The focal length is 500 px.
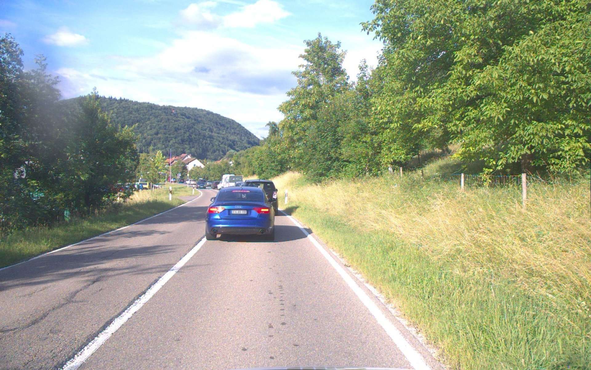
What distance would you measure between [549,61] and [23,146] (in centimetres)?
1500

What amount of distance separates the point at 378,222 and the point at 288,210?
11.5 metres

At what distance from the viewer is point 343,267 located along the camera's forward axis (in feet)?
30.5

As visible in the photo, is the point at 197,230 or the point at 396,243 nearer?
the point at 396,243

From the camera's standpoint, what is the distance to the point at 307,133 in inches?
1811

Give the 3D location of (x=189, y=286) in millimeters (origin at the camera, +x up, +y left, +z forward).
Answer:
(-1464, 1617, 7279)

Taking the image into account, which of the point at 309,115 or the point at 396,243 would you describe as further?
the point at 309,115

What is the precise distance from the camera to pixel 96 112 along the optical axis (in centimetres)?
2238

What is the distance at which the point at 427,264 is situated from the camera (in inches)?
334

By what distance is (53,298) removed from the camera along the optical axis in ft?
21.2

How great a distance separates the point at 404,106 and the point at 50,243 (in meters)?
10.9

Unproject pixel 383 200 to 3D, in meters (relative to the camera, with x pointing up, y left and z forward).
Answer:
(-0.72, -3.33, 19.86)

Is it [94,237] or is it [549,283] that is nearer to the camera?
[549,283]

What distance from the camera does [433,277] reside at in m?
7.56

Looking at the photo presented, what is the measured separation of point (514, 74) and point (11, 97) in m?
16.1

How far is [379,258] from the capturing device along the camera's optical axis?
9708 mm

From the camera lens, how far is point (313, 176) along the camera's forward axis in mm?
44878

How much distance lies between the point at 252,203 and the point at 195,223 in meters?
6.89

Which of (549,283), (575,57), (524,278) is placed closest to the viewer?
(549,283)

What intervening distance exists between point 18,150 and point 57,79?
2566mm

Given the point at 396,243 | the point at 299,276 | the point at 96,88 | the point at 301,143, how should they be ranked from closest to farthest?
the point at 299,276
the point at 396,243
the point at 96,88
the point at 301,143

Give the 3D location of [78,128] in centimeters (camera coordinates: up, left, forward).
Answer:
(225, 976, 2189)

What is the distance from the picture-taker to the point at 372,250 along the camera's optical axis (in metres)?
10.7
